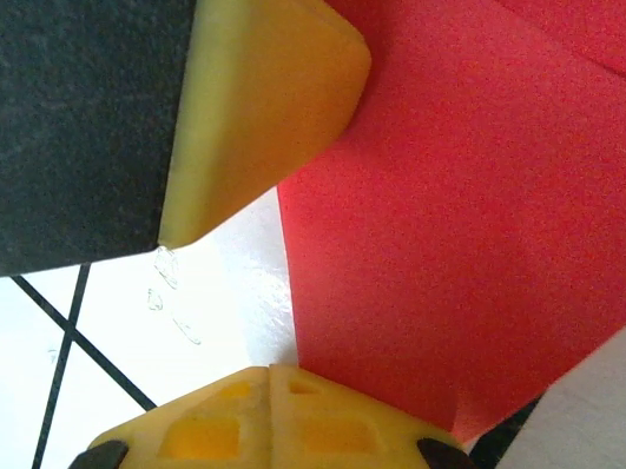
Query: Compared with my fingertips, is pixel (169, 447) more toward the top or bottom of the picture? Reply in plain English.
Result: Pixel (169, 447) is nearer the bottom of the picture than the fingertips.
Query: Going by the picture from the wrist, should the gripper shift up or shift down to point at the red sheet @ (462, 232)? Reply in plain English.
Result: Up from the camera's view.
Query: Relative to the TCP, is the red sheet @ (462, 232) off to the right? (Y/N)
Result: Y
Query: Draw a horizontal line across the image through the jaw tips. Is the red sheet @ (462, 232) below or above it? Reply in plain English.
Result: The red sheet @ (462, 232) appears above the jaw tips in the image.
